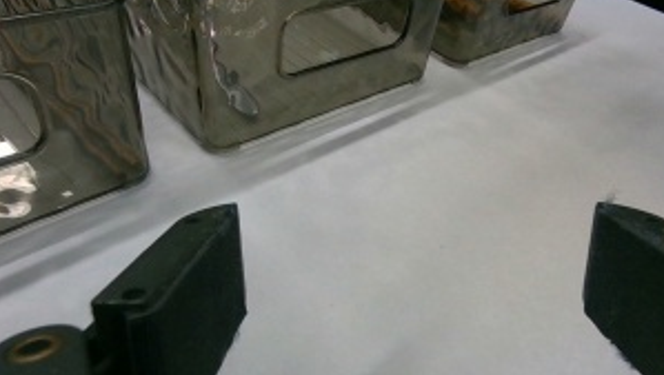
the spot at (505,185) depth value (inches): 9
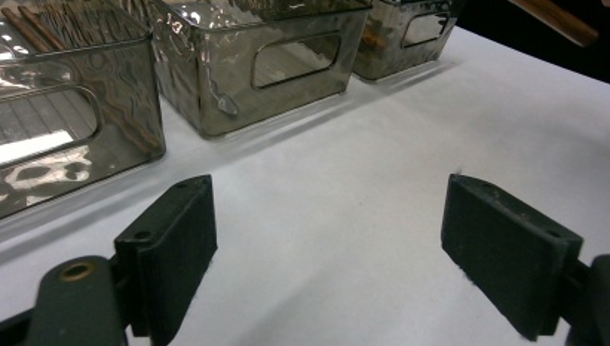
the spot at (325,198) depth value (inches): 8
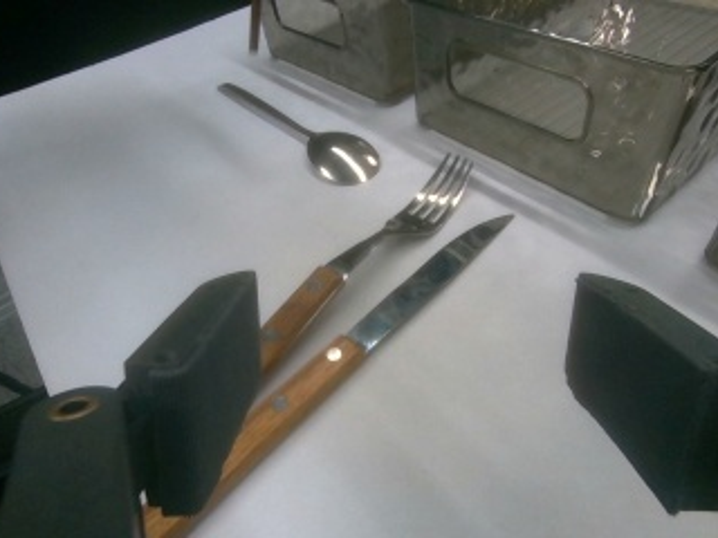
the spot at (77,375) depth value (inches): 8
